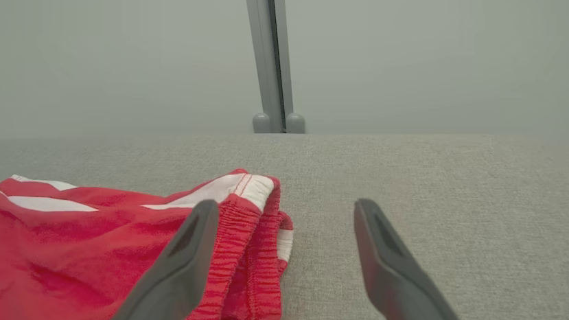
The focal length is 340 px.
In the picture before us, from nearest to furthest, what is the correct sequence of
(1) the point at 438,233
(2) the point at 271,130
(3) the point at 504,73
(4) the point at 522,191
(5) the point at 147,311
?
(5) the point at 147,311
(1) the point at 438,233
(4) the point at 522,191
(3) the point at 504,73
(2) the point at 271,130

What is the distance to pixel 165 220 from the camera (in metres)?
0.18

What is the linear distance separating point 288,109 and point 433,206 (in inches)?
19.43

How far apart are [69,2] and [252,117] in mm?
416

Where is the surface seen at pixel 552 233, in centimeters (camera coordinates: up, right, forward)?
(-5.0, 18.2, 22.5)

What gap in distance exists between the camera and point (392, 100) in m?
0.66

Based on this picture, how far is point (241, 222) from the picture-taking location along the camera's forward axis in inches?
6.58

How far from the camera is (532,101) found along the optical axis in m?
0.61

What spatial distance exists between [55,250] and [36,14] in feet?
2.30

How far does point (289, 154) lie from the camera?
344 mm

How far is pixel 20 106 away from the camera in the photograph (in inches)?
32.01

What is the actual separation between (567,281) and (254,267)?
0.18 m

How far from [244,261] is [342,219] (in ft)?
0.32

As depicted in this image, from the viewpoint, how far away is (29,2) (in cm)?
66.5

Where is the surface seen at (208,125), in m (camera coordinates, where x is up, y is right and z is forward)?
(0.078, -0.173, 0.768)

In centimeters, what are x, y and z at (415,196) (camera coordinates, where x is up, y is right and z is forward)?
(-2.9, 10.4, 26.8)

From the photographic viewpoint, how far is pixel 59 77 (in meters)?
0.75

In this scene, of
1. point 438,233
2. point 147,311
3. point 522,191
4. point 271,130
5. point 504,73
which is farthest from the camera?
point 271,130

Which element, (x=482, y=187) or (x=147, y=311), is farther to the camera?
(x=482, y=187)

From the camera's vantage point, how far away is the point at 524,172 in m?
0.29

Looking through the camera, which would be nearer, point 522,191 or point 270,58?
point 522,191

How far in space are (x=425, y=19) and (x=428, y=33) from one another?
24 mm

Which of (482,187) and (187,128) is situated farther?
(187,128)
